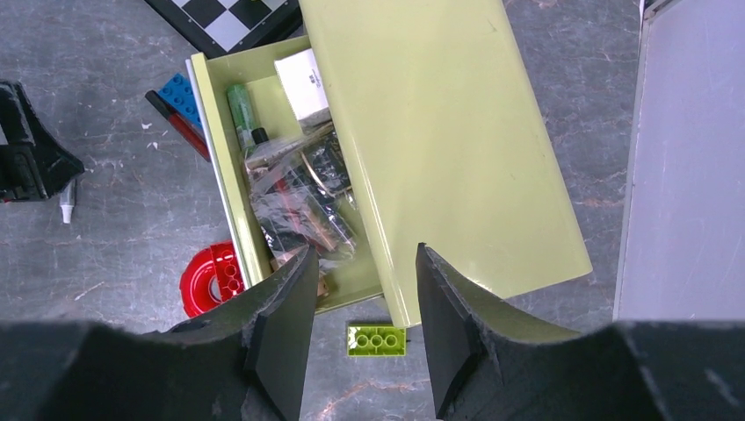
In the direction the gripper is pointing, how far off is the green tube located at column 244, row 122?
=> 20.8 cm
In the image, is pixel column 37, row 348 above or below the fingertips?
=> below
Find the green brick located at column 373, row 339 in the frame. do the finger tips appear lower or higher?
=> higher
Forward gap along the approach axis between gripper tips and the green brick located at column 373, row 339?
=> 7.6 cm
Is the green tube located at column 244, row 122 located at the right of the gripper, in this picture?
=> no
